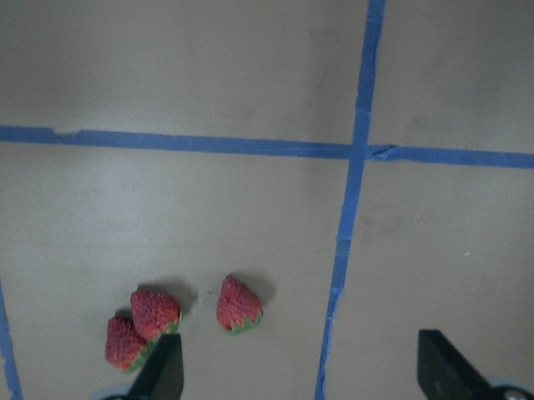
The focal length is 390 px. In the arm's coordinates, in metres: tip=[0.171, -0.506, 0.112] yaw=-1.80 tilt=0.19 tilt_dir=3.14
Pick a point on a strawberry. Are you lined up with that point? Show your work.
Strawberry: at (239, 312)
Spot straight below the gripper: (279, 237)
Error right in the picture ~ -0.029 m
Error up in the picture ~ -0.042 m
Picture right, in the arm's axes = (cos(yaw), sin(yaw)) = (cos(-1.80), sin(-1.80)) = (-0.227, -0.974)
Picture up, in the arm's axes = (-sin(yaw), cos(yaw)) = (0.974, -0.227)
Move = error right * picture right + error up * picture up = -0.029 * (-0.227, -0.974) + (-0.042) * (0.974, -0.227) = (-0.034, 0.038) m
Goal = tip + move = (0.171, -0.506) + (-0.034, 0.038) = (0.137, -0.468) m
Length of the move = sqrt((-0.034)**2 + 0.038**2) = 0.051 m
Lined up (within 0.02 m)? 0.051 >= 0.02, so no
